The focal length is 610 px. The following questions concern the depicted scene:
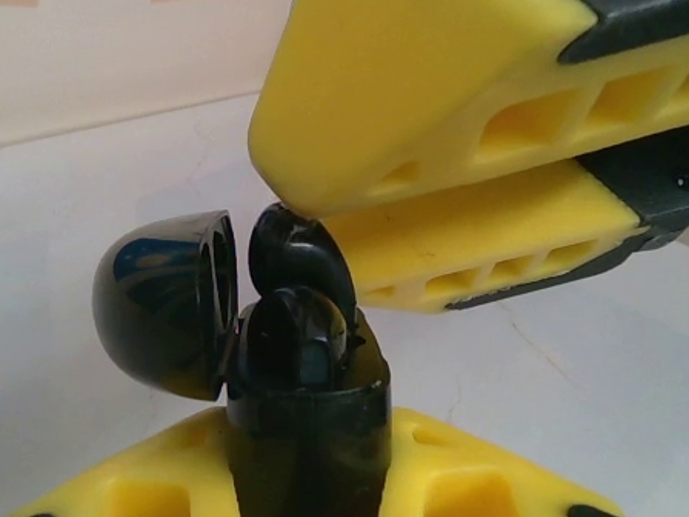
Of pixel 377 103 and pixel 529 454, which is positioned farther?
pixel 529 454

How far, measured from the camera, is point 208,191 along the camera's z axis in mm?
521

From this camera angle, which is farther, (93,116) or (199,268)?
(93,116)

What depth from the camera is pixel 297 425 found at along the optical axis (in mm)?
66

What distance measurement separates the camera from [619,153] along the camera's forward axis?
0.114 meters

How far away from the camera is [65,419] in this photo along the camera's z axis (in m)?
0.291

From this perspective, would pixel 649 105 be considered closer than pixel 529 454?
Yes

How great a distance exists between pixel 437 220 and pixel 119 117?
624 mm

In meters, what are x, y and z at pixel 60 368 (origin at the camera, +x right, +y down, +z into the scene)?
(-0.152, 0.059, 0.317)

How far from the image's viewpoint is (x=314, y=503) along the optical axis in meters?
0.069

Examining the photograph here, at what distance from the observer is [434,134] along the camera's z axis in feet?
0.210

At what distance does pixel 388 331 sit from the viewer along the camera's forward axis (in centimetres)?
40.8

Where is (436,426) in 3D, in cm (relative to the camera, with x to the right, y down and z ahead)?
(1.2, 2.2, 8.3)

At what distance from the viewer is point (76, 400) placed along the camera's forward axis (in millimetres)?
302

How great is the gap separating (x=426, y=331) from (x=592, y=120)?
1.146 ft

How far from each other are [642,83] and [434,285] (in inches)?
2.01

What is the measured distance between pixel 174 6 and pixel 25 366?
0.473 m

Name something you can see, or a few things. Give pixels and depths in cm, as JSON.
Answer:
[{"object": "black charging case", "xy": [305, 468], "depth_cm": 6.7}]
